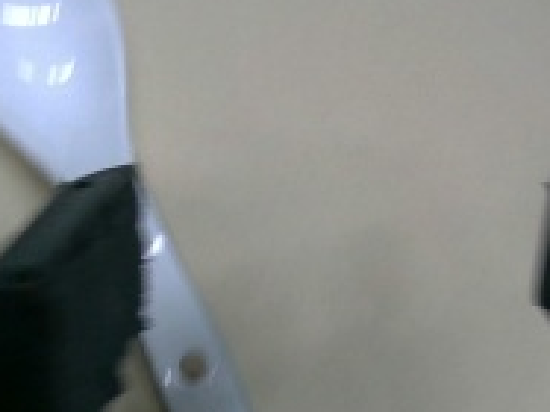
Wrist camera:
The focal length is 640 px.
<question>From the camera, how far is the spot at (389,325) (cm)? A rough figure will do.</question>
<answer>around 17 cm</answer>
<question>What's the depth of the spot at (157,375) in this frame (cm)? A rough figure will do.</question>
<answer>around 14 cm</answer>
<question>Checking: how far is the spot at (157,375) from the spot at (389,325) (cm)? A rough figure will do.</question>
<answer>around 6 cm</answer>
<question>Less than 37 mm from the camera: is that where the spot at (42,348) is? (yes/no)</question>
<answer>no</answer>
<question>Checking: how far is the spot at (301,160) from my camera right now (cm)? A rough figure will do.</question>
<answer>around 19 cm</answer>
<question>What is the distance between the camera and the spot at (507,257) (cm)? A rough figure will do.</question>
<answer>around 20 cm</answer>
